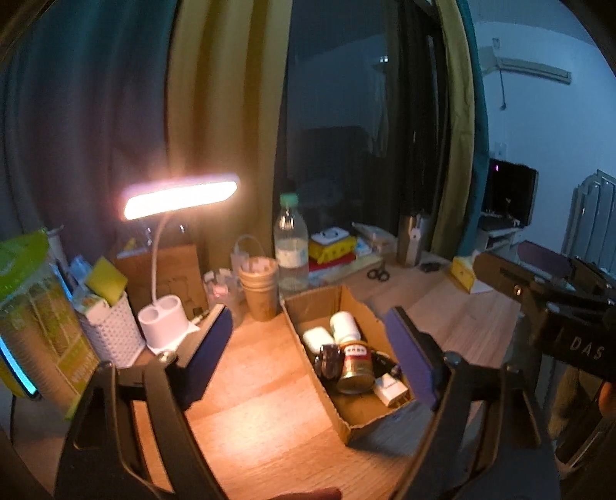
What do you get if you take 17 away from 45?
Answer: Taking 17 away from 45 leaves 28.
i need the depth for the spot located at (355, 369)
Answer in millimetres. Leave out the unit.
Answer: 274
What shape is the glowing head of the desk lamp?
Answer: A long, flat bar
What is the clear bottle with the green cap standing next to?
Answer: A stack of paper cups
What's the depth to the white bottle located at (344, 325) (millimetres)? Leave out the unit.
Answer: 372
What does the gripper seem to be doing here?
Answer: It seems to be reaching toward a box of small items on the desk, perhaps to pick one up or put one in.
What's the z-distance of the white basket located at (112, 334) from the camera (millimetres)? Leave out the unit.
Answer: 254
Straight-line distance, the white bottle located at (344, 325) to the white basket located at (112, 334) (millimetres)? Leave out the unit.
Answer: 380
